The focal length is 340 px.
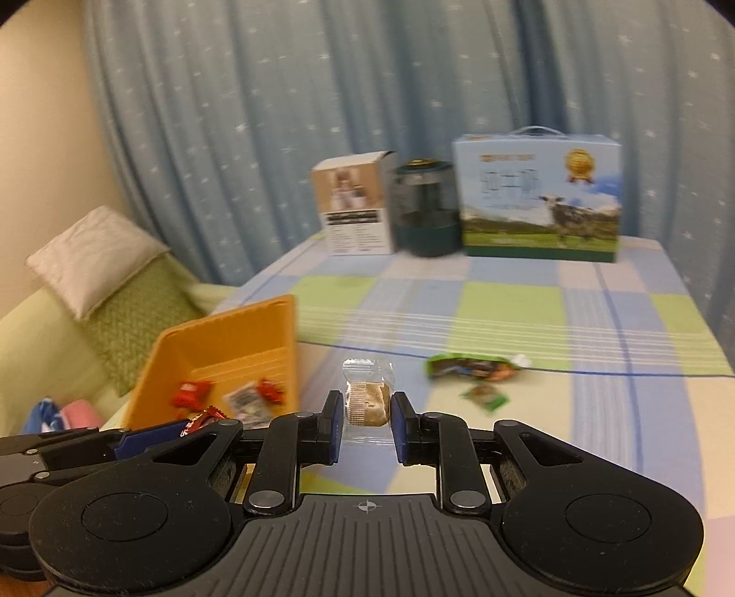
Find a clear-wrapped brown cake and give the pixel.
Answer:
(368, 402)

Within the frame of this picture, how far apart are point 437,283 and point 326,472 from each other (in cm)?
33.9

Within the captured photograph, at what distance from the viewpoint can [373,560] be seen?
0.042 metres

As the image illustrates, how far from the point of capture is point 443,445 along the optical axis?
0.080 m

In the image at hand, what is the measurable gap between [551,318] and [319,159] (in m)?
0.700

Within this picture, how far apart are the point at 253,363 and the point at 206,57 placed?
0.933 meters

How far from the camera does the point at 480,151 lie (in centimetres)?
47.2

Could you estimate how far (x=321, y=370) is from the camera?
0.418m

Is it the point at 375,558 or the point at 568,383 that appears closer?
the point at 375,558

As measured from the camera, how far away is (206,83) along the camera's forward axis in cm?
82.0

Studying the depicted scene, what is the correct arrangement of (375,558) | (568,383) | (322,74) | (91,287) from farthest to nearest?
(91,287) → (322,74) → (568,383) → (375,558)

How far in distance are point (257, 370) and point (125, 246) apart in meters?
0.916

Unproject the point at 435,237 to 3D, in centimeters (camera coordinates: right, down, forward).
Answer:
(11.9, -14.2, 57.9)

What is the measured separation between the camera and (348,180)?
0.591 meters

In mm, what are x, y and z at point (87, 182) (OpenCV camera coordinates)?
(-1222, -598, 1040)

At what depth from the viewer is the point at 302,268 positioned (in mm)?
674

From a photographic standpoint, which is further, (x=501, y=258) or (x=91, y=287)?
(x=91, y=287)

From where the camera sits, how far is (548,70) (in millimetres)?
500
